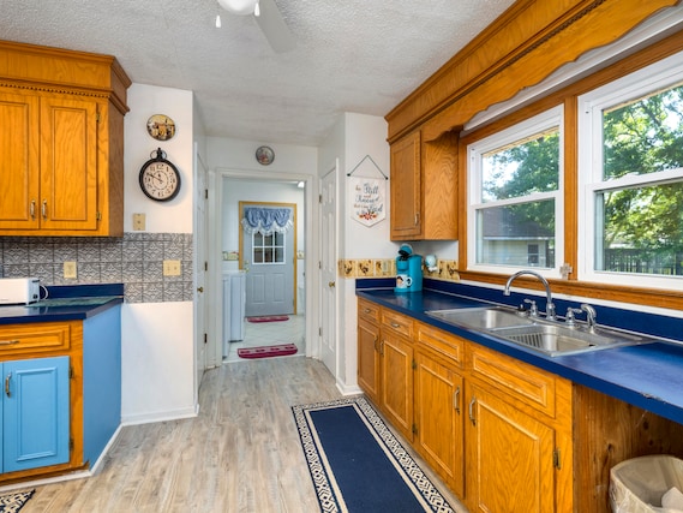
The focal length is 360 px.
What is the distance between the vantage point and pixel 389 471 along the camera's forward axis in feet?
6.57

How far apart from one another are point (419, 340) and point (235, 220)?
5155mm

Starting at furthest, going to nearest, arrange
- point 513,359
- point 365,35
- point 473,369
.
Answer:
point 365,35 → point 473,369 → point 513,359

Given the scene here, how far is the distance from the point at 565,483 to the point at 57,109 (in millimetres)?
3125

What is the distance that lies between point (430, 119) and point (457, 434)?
2.02 meters

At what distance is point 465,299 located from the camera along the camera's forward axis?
2513 millimetres

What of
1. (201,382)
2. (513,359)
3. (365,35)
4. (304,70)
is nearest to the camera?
(513,359)

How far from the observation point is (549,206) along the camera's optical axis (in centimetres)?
200

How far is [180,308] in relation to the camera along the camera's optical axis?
8.88 ft

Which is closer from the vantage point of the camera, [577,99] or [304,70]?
[577,99]

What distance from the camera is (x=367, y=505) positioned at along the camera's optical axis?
174 cm

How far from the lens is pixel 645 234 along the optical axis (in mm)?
1534

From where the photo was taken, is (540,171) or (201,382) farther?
(201,382)

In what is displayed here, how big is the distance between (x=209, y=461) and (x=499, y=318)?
6.23 ft

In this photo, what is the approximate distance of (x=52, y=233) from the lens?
7.37ft

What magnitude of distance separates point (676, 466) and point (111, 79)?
3.31 m

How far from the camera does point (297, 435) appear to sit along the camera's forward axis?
2435mm

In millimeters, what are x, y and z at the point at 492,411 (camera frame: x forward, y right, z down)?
(1466, 624, 637)

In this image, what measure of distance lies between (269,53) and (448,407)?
7.29ft

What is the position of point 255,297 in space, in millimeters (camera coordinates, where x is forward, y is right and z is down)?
(6726, -1582, 751)

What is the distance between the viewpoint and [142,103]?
2641 millimetres

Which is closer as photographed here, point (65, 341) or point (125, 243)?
point (65, 341)

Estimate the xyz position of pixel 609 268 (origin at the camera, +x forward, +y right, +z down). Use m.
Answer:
(1.67, 1.27, 0.06)
